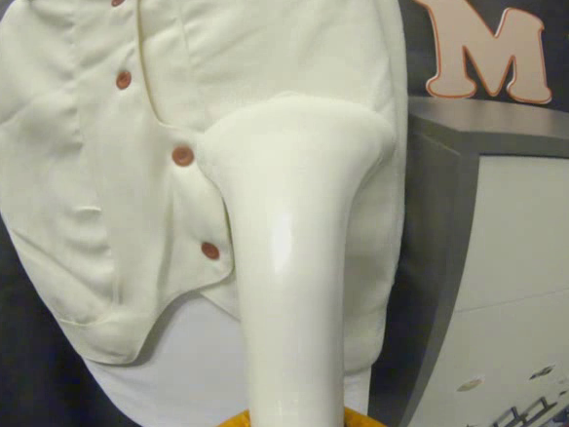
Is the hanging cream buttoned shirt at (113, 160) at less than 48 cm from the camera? yes
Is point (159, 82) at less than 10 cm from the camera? no
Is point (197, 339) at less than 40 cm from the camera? yes
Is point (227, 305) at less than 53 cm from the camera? yes
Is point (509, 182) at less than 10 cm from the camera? no
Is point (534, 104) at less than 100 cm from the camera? yes
